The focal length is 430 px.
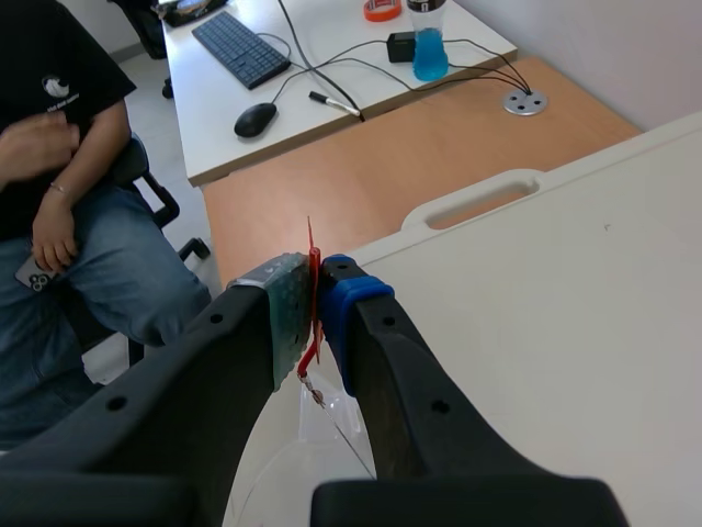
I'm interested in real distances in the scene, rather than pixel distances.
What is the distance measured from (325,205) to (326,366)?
17.03 inches

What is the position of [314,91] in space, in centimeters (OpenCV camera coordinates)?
(-9.0, -35.2, 88.9)

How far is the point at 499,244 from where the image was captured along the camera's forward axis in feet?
1.114

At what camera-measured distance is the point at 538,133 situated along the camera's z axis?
0.708 m

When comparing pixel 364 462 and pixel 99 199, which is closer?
pixel 364 462

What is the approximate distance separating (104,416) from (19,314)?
1.126 meters

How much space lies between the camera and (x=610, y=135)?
0.671 meters

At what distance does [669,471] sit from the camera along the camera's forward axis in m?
0.234

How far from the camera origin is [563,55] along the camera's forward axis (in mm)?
769

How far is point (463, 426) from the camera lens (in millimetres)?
61

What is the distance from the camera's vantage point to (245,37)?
3.494 ft

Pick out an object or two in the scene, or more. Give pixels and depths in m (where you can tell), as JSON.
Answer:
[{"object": "keyboard", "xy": [236, 45], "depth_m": 1.054}, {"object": "orange handle", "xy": [315, 258]}]

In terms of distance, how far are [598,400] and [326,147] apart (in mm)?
641

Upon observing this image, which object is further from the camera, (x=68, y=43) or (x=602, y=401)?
(x=68, y=43)

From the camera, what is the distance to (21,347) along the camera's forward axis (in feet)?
3.048

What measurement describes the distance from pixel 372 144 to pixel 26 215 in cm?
76.9

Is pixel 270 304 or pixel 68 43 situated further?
pixel 68 43

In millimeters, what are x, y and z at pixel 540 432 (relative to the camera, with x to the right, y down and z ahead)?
(111, 103, 258)
